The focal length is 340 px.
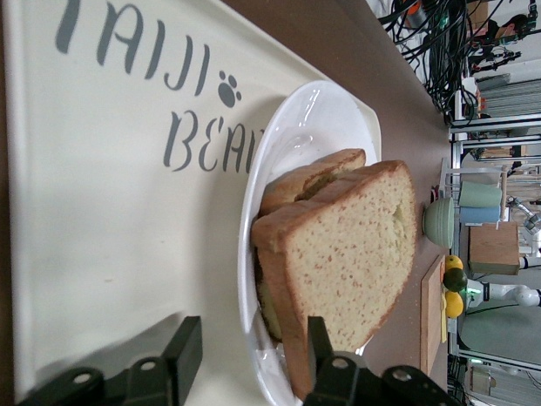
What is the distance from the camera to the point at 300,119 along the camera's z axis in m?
0.21

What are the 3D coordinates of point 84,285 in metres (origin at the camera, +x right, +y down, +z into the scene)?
(-0.069, 0.030, 0.124)

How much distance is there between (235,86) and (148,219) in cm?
9.6

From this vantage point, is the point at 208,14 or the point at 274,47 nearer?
the point at 208,14

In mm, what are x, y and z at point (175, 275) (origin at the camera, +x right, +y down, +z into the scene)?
(-45, 35, 161)

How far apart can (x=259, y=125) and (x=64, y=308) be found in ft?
0.48

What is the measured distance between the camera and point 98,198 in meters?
0.13

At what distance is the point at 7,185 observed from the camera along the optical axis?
10.5cm

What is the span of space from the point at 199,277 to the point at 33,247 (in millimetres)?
79

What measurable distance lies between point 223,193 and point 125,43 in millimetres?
85

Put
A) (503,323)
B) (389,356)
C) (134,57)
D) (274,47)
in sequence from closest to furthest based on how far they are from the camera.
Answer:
(134,57), (274,47), (389,356), (503,323)

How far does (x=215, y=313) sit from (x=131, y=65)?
0.13 m

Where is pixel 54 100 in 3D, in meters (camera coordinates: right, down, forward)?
(-0.074, -0.035, 0.116)

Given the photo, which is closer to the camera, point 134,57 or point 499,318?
point 134,57

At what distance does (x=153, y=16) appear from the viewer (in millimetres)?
150

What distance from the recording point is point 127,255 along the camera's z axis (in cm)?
14.0

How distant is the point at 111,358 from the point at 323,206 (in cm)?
11.4

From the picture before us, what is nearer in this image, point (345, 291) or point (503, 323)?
point (345, 291)

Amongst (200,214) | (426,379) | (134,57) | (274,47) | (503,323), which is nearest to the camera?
(426,379)

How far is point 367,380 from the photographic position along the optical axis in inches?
4.36

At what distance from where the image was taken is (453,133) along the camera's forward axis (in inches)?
50.55

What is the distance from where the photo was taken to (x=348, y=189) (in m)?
0.19

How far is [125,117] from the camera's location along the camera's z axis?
0.14 meters
